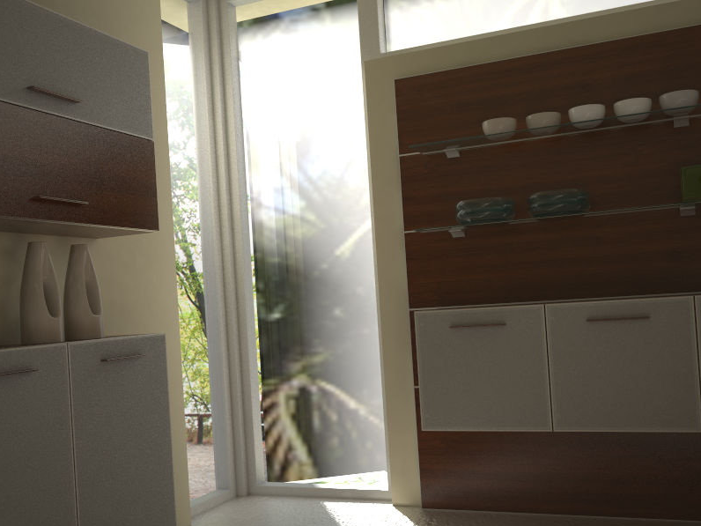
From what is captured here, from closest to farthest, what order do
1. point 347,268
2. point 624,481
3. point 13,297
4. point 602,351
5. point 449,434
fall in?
point 13,297
point 602,351
point 624,481
point 449,434
point 347,268

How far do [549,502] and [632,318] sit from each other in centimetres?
108

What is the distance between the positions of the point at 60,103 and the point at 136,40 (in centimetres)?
112

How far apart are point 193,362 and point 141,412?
1.14 m

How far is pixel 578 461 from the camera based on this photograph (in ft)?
12.2

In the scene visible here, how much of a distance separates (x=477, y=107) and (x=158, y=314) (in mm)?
1906

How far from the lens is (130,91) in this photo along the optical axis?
10.8ft

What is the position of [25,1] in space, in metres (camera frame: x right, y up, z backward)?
(-1.15, 0.92, -2.82)

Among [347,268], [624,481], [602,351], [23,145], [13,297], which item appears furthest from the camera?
[347,268]

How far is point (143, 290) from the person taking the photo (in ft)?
12.5

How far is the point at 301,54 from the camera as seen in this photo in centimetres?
454

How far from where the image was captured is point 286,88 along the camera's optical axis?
15.0 ft

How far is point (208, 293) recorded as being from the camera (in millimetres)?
4513

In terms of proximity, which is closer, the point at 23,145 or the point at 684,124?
the point at 23,145

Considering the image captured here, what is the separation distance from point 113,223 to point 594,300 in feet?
7.15

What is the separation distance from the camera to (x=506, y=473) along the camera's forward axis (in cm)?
385

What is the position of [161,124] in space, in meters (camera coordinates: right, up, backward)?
(-0.97, 0.71, -4.05)

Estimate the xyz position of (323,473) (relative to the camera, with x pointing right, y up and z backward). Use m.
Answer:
(-0.15, -1.20, -4.43)

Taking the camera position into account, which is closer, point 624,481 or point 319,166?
point 624,481

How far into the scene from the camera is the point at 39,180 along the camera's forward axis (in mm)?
2797

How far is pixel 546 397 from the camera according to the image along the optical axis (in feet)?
11.3

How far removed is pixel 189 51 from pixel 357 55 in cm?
98
